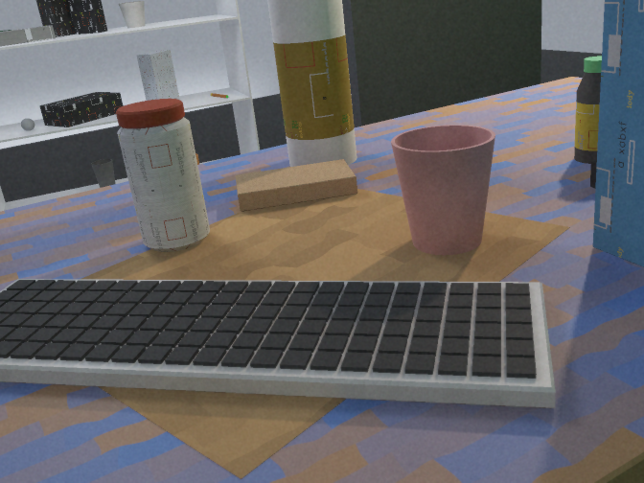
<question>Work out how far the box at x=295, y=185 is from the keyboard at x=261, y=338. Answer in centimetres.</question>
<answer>31.0</answer>
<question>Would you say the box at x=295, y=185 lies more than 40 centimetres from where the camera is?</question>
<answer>Yes.</answer>
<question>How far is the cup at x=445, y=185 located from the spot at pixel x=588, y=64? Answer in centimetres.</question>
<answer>30.3</answer>
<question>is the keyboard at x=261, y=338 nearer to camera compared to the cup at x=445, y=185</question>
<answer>Yes.</answer>
